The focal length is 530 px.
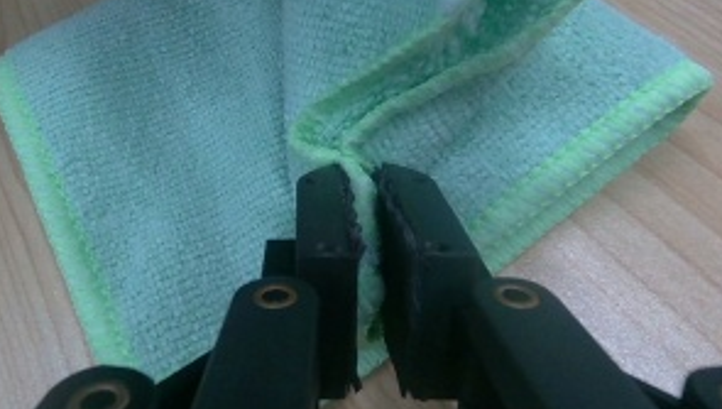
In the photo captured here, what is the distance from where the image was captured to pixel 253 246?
95 millimetres

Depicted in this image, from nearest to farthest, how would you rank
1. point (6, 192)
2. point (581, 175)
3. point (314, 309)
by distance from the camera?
point (314, 309), point (581, 175), point (6, 192)

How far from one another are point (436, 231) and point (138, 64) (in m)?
0.081

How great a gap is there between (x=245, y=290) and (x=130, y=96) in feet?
0.216

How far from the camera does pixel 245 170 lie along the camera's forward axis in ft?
0.335

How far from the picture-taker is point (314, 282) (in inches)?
2.89

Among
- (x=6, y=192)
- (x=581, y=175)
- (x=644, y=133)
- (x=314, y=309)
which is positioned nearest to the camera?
(x=314, y=309)

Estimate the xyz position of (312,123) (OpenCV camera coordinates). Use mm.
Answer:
(-9, -15, 97)

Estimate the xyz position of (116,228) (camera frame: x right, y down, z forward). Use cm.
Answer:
(-4.7, 0.5, 9.8)

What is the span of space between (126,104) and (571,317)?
94mm

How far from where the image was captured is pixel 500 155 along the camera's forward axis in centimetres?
9.4

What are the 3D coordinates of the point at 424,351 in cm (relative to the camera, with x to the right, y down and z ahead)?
(0.8, 2.0, 7.4)

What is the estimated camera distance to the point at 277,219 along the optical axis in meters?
0.097

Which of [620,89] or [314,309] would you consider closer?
[314,309]

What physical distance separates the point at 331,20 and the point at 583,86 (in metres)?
0.046

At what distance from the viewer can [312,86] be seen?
0.322 ft

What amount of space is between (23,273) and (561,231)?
0.420ft

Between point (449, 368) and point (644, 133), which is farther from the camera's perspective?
point (644, 133)

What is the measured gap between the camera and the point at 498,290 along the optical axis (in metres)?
0.071

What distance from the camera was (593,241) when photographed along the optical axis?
0.114m

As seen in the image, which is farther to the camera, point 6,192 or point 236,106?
point 6,192

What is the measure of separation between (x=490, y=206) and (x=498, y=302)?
0.026 meters

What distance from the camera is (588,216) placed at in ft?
0.368
